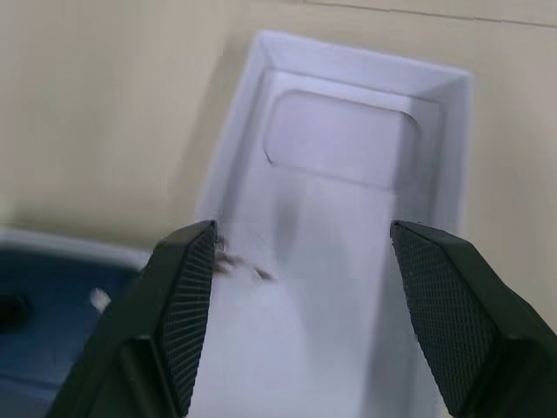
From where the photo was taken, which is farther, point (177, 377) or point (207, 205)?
point (207, 205)

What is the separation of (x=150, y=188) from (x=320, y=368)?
4.02 inches

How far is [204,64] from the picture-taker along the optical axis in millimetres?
168

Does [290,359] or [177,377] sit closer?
[177,377]

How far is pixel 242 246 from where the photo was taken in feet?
0.465

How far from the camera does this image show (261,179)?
150 millimetres

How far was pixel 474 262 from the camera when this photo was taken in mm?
69

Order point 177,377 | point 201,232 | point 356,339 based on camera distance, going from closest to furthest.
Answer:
point 177,377 < point 201,232 < point 356,339

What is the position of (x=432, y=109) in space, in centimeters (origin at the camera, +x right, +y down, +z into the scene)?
(7.3, -4.6, 15.7)

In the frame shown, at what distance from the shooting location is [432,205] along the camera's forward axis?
0.143 m

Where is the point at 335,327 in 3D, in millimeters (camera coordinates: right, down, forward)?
(24, 46, 132)

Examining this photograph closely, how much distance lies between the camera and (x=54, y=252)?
14.1 cm

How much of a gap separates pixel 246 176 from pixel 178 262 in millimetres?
85

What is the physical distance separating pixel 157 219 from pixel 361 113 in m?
0.104

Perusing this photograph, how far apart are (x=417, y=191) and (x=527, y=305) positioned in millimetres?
89

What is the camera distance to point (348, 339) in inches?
5.12

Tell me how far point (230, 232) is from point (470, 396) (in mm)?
100

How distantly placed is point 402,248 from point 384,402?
0.215 feet

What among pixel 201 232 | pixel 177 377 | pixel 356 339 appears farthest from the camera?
pixel 356 339

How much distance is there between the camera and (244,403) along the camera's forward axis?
125 mm

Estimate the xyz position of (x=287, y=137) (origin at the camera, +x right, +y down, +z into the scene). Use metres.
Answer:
(0.006, -0.033, 0.157)

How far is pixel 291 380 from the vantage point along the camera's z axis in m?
0.128

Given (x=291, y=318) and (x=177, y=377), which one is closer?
(x=177, y=377)
